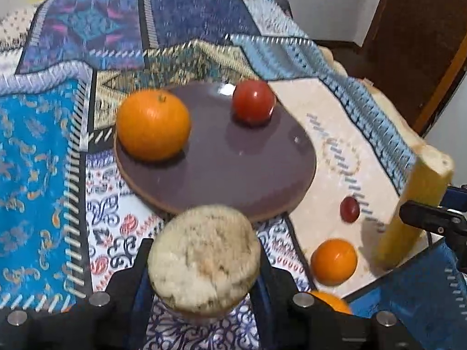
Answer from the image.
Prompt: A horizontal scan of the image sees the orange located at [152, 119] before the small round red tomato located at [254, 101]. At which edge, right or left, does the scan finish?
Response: right

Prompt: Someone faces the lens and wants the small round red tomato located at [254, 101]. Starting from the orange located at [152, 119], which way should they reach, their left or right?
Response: left

